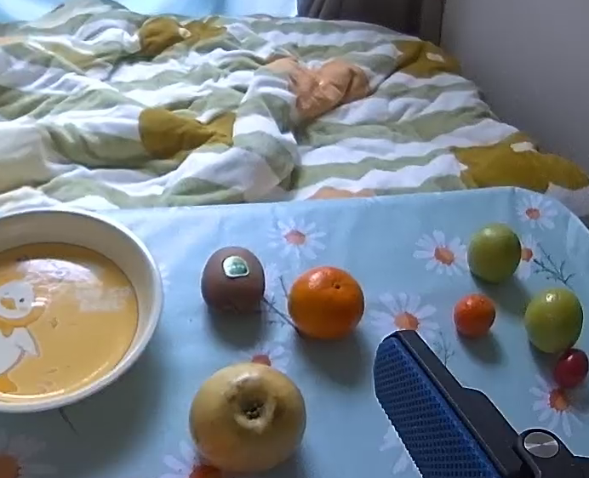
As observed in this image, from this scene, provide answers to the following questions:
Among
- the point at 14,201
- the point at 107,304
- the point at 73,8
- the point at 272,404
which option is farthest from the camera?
the point at 73,8

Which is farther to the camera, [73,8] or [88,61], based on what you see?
[73,8]

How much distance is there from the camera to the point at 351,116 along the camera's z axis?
40.81 inches

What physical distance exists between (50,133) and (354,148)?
0.540 meters

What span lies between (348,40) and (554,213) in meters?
0.902

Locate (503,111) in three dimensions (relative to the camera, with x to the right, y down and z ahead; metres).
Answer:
(0.569, -0.311, 1.290)

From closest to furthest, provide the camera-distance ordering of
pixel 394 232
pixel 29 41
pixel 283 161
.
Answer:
1. pixel 394 232
2. pixel 283 161
3. pixel 29 41

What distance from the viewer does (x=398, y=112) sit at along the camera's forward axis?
41.46 inches

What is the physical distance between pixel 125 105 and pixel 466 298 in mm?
686

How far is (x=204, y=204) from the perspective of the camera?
69.6cm

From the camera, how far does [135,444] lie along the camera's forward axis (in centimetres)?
32.1

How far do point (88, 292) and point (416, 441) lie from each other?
34.8 cm

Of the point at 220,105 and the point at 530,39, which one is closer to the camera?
the point at 220,105

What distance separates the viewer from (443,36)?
149.9 cm

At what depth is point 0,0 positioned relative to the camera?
4.303 ft

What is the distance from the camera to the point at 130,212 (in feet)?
1.593

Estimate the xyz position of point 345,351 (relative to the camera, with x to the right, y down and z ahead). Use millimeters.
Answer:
(43, 87, 404)

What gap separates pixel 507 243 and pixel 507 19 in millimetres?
990

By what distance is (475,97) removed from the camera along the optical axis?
42.17 inches

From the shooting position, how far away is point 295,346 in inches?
15.76

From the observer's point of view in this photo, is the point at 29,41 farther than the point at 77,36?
No

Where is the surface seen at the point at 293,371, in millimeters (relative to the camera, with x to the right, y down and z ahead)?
(2, 98, 383)

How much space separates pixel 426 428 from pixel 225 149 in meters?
0.715
